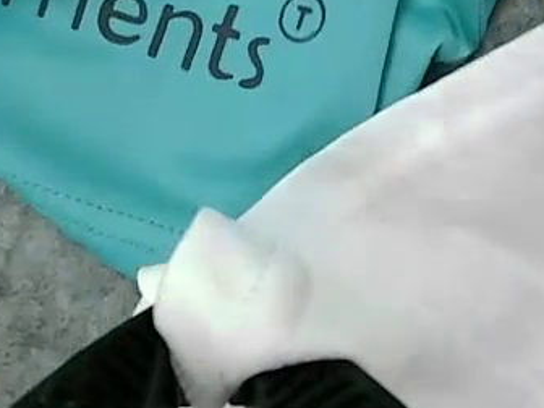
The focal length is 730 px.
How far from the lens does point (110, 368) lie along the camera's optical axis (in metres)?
0.108

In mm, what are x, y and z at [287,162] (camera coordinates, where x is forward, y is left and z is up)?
(184, -4, 10)

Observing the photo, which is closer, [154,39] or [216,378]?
[216,378]

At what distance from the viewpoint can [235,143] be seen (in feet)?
0.603

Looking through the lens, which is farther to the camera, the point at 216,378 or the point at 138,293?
the point at 138,293

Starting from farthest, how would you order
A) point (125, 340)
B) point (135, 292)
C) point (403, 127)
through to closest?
point (135, 292), point (403, 127), point (125, 340)

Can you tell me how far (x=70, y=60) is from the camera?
176 mm

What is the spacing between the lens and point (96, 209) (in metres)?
0.181

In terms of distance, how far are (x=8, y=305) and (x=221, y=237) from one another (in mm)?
83

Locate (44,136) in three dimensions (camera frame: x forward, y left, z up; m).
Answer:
(0.177, 0.055, 0.016)

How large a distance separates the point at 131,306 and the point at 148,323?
6.8cm

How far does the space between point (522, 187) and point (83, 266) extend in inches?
4.20

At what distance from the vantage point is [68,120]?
0.178 m

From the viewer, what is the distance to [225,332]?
118 mm

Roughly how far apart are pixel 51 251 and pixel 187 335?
0.078 meters

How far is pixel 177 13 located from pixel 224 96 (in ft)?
0.075

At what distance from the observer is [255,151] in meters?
0.184

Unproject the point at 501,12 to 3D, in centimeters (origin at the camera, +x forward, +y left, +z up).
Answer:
(18.6, -5.7, 4.8)

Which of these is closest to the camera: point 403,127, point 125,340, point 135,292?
point 125,340

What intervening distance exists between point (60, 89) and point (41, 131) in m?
0.011

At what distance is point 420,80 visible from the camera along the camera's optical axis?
17.8cm

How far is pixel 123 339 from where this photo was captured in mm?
115
